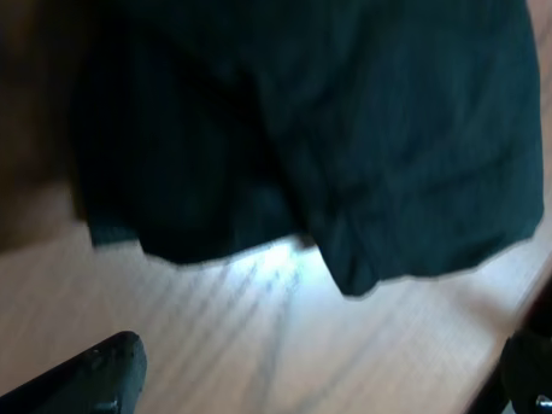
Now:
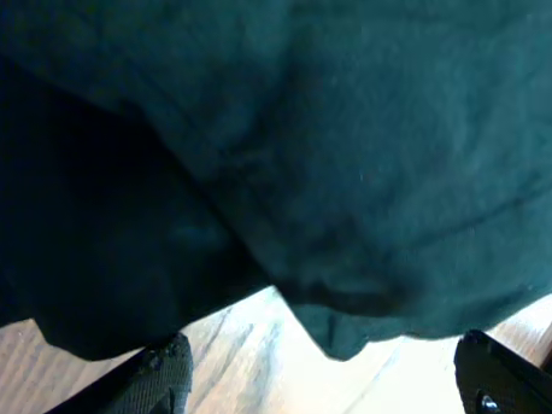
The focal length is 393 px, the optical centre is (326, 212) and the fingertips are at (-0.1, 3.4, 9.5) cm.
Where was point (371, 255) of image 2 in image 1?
[391, 201]
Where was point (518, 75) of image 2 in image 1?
[502, 67]
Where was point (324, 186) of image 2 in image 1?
[362, 141]
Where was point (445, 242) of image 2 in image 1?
[446, 191]
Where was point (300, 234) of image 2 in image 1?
[341, 180]
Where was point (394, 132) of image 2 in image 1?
[417, 103]
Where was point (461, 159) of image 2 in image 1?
[460, 127]
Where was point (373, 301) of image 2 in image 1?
[387, 244]
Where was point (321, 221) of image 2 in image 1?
[357, 170]
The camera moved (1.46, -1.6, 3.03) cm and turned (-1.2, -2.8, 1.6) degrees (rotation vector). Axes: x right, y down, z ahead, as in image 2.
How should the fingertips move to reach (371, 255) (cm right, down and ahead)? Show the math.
In image 1: (391, 201)
Lens distortion: small
With the camera's turn undone = (391, 201) rotated by (1.2, 2.8, -1.6) degrees = (411, 191)
Shift in y = 191 - 255 = -64 px
Pixels from centre = 191 - 212 = -21 px
Depth = (focal length * move down - pixels from centre * move ahead) / shift = (393 * (-1.6) - (-21) * 3.03) / (-64) = (-628.8 - (-63.63)) / (-64) = -565.17 / (-64) = 8.8 cm
Right of the camera = (x - centre x) * depth / focal length = (371 - 326) * 8.8 / 393 = 1.0 cm
Down from the camera = (y - centre y) * depth / focal length = (255 - 212) * 8.8 / 393 = 1.0 cm
Offset = (right, down, depth) - fingertips = (1.0, 1.0, 8.8) - (-0.1, 3.4, 9.5) = (1.1, -2.4, -0.7) cm
If I closed now, would that point be between the fingertips? no
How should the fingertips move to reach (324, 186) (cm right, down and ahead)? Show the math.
In image 1: (362, 141)
Lens distortion: small
With the camera's turn undone = (362, 141) rotated by (1.2, 2.8, -1.6) degrees = (380, 131)
Shift in x = 380 - 324 = 56 px
Pixels from centre = 380 - 326 = 54 px
Depth = (focal length * move right - pixels from centre * move ahead) / shift = (393 * 1.46 - 54 * 3.03) / 56 = (573.78 - 163.62) / 56 = 410.16 / 56 = 7.3 cm
Right of the camera = (x - centre x) * depth / focal length = (324 - 326) * 7.3 / 393 = 0.0 cm
Down from the camera = (y - centre y) * depth / focal length = (186 - 212) * 7.3 / 393 = -0.5 cm
Offset = (right, down, depth) - fingertips = (0.0, -0.5, 7.3) - (-0.1, 3.4, 9.5) = (0.1, -3.9, -2.2) cm
If I closed now, would that point be between the fingertips? no
